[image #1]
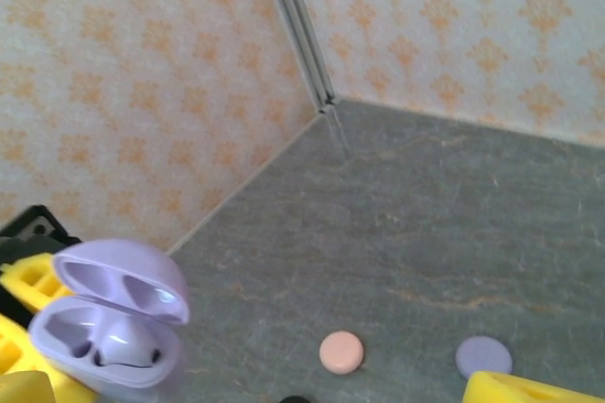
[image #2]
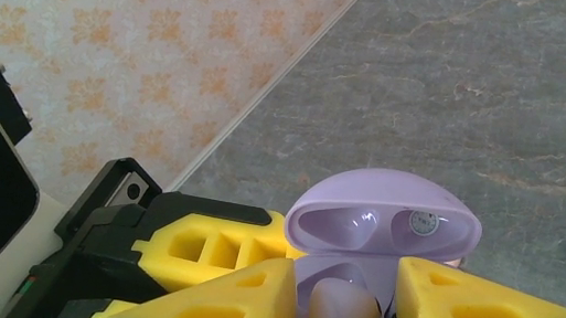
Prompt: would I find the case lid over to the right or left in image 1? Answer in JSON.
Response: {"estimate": "left"}

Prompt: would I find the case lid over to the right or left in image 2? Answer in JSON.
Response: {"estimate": "right"}

